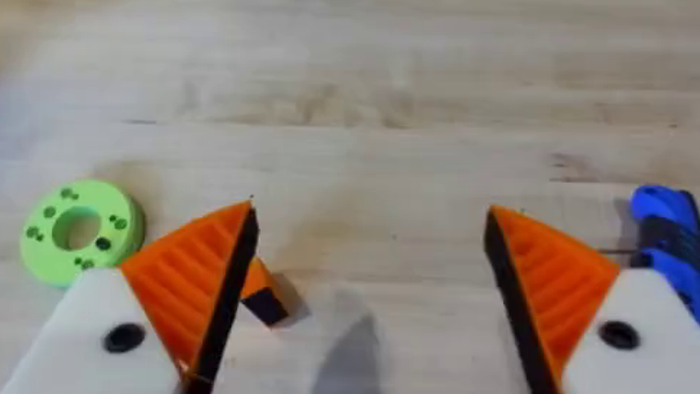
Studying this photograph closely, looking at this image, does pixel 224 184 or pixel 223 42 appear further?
pixel 223 42

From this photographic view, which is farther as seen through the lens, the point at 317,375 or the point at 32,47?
the point at 32,47

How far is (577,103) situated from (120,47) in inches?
16.69

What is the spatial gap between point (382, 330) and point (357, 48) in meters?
0.260

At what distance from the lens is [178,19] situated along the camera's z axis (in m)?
0.524

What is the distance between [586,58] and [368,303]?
0.294m

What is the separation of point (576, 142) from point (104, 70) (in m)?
0.428

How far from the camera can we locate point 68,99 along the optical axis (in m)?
0.490

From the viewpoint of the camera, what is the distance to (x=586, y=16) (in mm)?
491

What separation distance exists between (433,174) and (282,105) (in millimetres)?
148

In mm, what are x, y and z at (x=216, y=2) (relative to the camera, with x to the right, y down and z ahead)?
(-132, -193, 531)

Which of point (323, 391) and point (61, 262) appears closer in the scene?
point (323, 391)

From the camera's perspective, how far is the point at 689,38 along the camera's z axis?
0.473 meters

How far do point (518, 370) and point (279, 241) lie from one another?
0.654 ft

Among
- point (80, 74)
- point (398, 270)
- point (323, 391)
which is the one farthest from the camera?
point (80, 74)

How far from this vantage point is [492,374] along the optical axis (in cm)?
36.4

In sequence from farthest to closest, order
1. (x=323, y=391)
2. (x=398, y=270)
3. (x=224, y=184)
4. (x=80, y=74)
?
(x=80, y=74) → (x=224, y=184) → (x=398, y=270) → (x=323, y=391)

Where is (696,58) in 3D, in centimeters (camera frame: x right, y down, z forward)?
(30.5, -12.2, 46.2)

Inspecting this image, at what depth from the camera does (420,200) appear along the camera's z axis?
423mm

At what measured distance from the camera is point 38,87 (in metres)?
0.499

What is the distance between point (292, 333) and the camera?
385mm

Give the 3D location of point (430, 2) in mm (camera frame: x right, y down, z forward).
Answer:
(78, -188, 512)

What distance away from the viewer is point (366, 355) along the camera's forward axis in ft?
1.232
